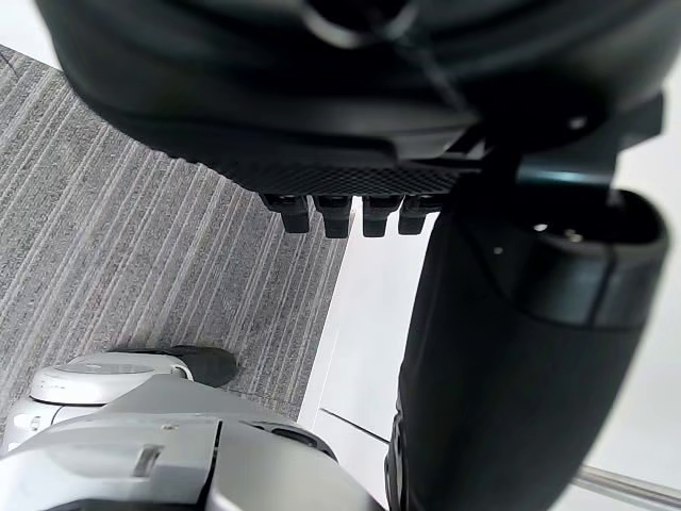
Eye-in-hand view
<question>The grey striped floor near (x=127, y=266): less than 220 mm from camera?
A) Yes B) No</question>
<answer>B</answer>
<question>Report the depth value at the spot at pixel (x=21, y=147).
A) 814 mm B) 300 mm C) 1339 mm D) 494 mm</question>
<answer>D</answer>
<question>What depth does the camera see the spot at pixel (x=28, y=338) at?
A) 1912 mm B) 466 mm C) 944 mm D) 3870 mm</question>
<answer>B</answer>
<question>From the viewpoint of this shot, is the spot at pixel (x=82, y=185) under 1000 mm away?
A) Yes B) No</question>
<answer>A</answer>
